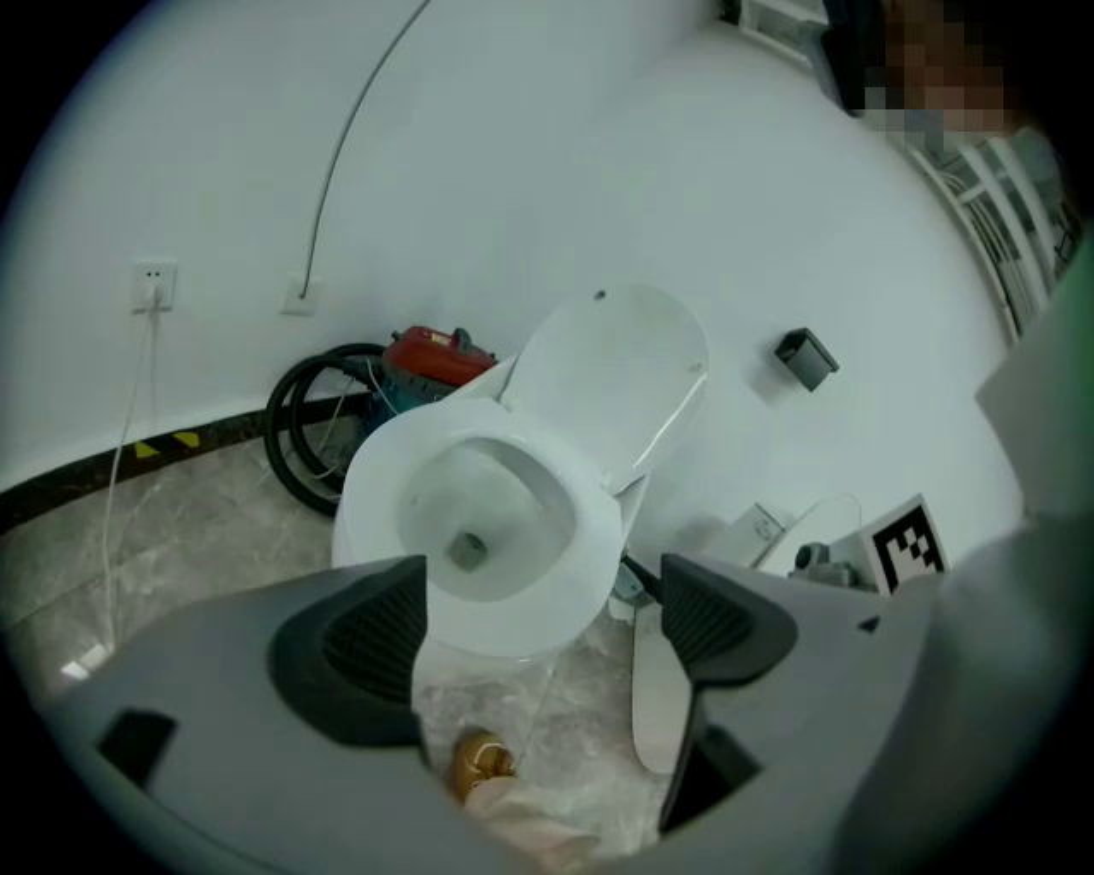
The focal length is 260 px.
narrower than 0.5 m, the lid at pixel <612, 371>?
Yes.
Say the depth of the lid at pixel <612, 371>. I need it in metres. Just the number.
0.506
